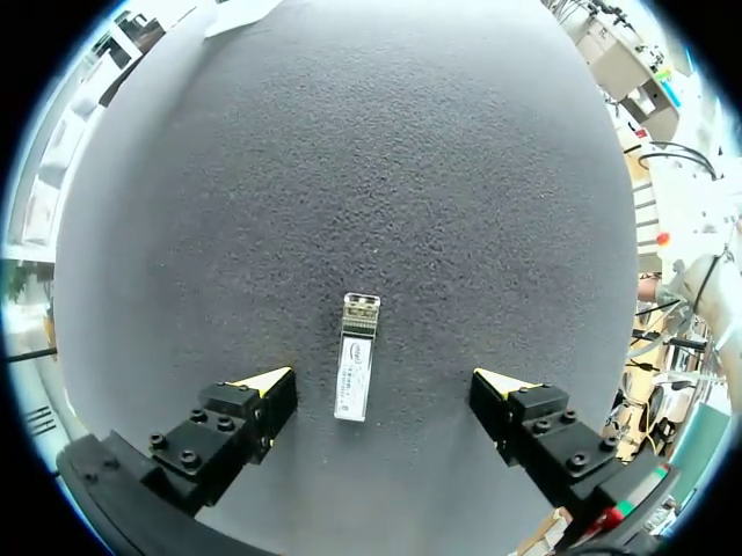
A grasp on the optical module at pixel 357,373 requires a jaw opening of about 0.5 inches.
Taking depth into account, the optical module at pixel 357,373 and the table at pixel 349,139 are 4.2 inches apart.
